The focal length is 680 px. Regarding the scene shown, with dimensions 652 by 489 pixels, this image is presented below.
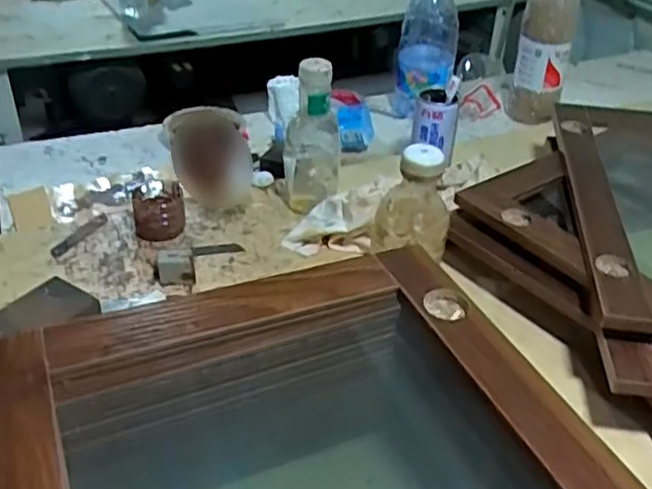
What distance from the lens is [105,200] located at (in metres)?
0.921

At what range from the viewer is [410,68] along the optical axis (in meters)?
1.129

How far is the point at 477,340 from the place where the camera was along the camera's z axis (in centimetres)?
48.4

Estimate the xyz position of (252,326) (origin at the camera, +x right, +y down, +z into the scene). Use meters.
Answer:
(-0.053, 0.059, 0.488)

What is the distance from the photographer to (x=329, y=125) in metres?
0.819

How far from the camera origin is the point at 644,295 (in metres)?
0.641

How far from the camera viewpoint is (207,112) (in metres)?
1.034

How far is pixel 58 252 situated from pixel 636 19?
51.28 inches

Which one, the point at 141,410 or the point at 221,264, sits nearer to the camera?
the point at 141,410

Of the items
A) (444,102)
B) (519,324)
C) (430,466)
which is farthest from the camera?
(444,102)

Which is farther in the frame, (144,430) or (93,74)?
(93,74)

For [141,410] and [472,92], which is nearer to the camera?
[141,410]

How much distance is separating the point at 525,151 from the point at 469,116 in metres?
0.145

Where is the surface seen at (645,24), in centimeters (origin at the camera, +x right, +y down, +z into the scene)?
(69.2, -47.6, 146.6)

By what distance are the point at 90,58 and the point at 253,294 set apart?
0.914m

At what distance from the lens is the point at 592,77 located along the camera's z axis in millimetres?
1334

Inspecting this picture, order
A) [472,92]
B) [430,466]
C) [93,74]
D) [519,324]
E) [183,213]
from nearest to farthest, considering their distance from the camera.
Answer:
[430,466]
[519,324]
[183,213]
[472,92]
[93,74]

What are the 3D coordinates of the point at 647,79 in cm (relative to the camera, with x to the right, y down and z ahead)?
(64.4, -33.0, 135.5)

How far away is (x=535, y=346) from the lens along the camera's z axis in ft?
2.328

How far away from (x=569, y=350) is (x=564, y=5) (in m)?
0.615

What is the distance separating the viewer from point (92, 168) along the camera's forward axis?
100.0 centimetres

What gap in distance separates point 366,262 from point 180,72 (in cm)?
87.5

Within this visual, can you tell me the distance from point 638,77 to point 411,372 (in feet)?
3.568
